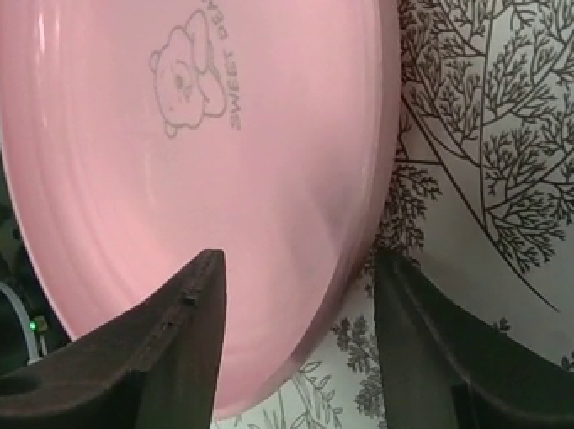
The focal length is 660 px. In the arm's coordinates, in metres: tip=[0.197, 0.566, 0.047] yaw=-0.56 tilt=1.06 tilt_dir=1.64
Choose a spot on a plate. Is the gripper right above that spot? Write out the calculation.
Plate: pixel (197, 12)
Where the gripper would land: (372, 248)
Error right in the picture ≈ -0.063 m
Error up in the picture ≈ 0.064 m
Picture right, in the arm's axes = (cos(yaw), sin(yaw)) = (cos(-0.56), sin(-0.56)) = (0.847, -0.531)
Picture up, in the arm's axes = (-sin(yaw), cos(yaw)) = (0.531, 0.847)
Move = error right × picture right + error up × picture up = -0.063 × (0.847, -0.531) + 0.064 × (0.531, 0.847) = (-0.019, 0.088) m
Goal = tip + move = (0.197, 0.566) + (-0.019, 0.088) = (0.178, 0.654) m
Length of the move = √((-0.019)² + 0.088²) = 0.090 m
Lined up (within 0.02 m)? 0.090 ≥ 0.02, so no
